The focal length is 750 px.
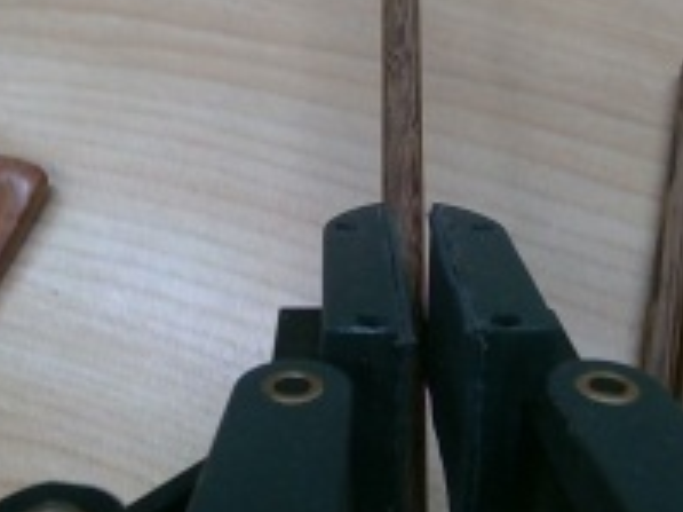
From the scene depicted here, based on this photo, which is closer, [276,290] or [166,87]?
[276,290]

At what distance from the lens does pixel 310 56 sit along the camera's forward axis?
181 mm

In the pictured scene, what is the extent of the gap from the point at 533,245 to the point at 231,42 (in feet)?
0.294

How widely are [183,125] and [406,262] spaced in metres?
0.093

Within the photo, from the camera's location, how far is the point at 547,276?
151 millimetres

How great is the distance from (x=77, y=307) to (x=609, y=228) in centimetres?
11.2

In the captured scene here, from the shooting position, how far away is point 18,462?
0.465ft

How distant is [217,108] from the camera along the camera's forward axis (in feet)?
0.576

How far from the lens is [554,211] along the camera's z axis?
157 millimetres

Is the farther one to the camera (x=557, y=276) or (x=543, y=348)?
(x=557, y=276)

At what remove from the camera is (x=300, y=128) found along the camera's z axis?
0.171 metres

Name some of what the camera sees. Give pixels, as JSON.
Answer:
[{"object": "single dark wooden chopstick", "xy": [403, 29]}]

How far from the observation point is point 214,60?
0.182 meters

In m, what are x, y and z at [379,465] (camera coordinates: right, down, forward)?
(0.004, 0.022, 0.080)

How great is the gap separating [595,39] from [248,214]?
0.306ft

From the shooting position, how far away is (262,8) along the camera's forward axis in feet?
0.620

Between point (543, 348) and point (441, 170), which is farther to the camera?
point (441, 170)

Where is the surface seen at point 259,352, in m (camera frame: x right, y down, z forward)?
(-0.016, 0.019, 0.148)
